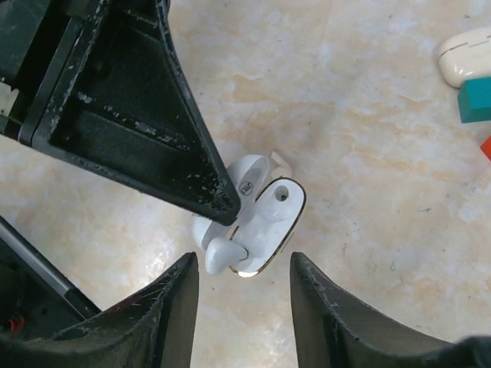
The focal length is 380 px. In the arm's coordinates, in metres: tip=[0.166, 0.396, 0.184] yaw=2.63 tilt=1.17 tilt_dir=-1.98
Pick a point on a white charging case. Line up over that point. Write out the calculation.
White charging case: pixel (477, 53)
Where the gripper would land: (260, 270)
Error right in the image ≈ 0.153 m
Error up in the image ≈ 0.179 m
Image right, in the arm's axes = (cos(yaw), sin(yaw)) = (cos(2.63), sin(2.63)) = (-0.872, 0.490)
Image up, in the arm's axes = (-sin(yaw), cos(yaw)) = (-0.490, -0.872)
Move = error right × image right + error up × image up = 0.153 × (-0.872, 0.490) + 0.179 × (-0.490, -0.872) = (-0.221, -0.081) m
New position = tip + move = (0.166, 0.396) + (-0.221, -0.081) = (-0.055, 0.315) m
Distance to move = √((-0.221)² + (-0.081)²) = 0.235 m
Lined up before the move (within 0.02 m)? 0.235 ≥ 0.02, so no
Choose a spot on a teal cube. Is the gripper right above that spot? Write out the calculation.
Teal cube: pixel (482, 102)
Where the gripper would land: (260, 270)
Error right in the image ≈ 0.149 m
Error up in the image ≈ 0.134 m
Image right, in the arm's axes = (cos(yaw), sin(yaw)) = (cos(2.63), sin(2.63)) = (-0.872, 0.490)
Image up, in the arm's axes = (-sin(yaw), cos(yaw)) = (-0.490, -0.872)
Move = error right × image right + error up × image up = 0.149 × (-0.872, 0.490) + 0.134 × (-0.490, -0.872) = (-0.196, -0.044) m
New position = tip + move = (0.166, 0.396) + (-0.196, -0.044) = (-0.030, 0.352) m
Distance to move = √((-0.196)² + (-0.044)²) = 0.201 m
Lined up (within 0.02 m)? 0.201 ≥ 0.02, so no
